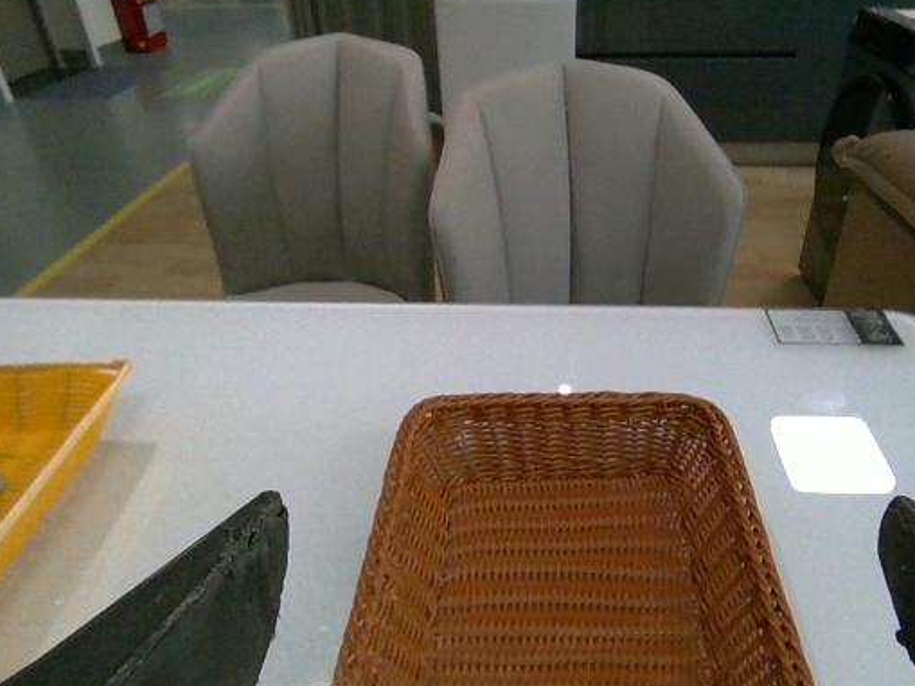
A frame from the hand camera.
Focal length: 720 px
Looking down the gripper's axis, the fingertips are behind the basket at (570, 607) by 10 inches.
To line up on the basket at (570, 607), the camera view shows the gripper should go down.
